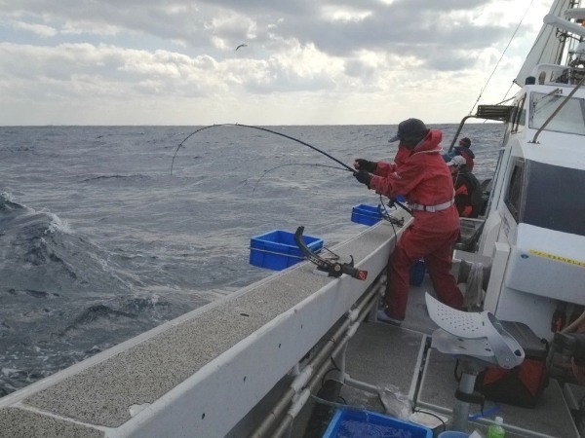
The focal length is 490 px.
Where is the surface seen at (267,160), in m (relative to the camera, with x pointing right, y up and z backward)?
(-1.90, 4.52, -37.59)

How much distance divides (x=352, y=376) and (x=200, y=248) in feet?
24.4

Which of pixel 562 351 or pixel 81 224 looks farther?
pixel 81 224

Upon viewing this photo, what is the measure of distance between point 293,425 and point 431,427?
791mm

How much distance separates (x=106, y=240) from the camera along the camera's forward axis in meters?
10.8

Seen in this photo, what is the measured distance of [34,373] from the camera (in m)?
4.99

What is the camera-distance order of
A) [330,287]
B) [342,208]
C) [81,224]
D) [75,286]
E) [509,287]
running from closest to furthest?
[330,287] < [509,287] < [75,286] < [81,224] < [342,208]

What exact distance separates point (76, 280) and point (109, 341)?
7.86ft

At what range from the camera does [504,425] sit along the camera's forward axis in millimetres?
3090

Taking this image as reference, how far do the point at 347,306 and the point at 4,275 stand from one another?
21.4 feet

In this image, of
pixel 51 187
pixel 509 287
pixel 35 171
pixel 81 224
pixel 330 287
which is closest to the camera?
pixel 330 287

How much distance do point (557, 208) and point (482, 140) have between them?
48953mm

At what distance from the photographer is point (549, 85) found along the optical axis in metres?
5.69

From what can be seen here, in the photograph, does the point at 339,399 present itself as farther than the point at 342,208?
No

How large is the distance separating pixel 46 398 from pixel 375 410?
2.20 meters

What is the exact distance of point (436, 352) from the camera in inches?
158

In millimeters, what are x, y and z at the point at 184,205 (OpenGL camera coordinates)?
(-3554, 434, -16188)

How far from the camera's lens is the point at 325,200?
17.9m

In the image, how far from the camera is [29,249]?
9.07 metres

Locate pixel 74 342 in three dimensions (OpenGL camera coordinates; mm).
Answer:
(-2532, -1433, -5703)

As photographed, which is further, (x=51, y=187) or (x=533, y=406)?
(x=51, y=187)

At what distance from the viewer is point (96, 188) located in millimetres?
20031

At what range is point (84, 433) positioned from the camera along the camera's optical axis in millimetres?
1259
